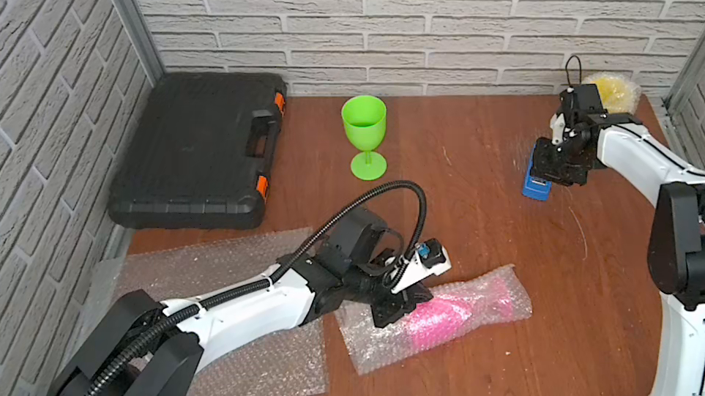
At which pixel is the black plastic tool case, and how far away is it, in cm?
(199, 150), 103.3 cm
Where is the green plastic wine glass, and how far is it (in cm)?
(364, 116), 100.9 cm
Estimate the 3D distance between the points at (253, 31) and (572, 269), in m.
0.801
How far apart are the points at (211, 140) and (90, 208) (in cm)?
24.4
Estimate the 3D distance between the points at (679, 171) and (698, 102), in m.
0.671
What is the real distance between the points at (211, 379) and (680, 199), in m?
0.720
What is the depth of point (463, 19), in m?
1.110
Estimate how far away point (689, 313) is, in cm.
59.3
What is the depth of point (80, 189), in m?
0.927
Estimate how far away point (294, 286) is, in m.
0.606
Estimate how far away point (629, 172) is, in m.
0.697
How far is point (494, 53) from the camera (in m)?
1.175
